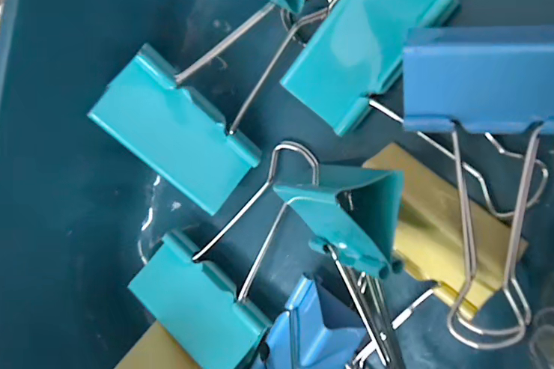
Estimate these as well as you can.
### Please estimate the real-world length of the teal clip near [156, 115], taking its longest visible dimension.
5.0 centimetres.

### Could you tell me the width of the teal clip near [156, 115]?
2.8 centimetres.

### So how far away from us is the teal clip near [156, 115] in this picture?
16.1 centimetres.

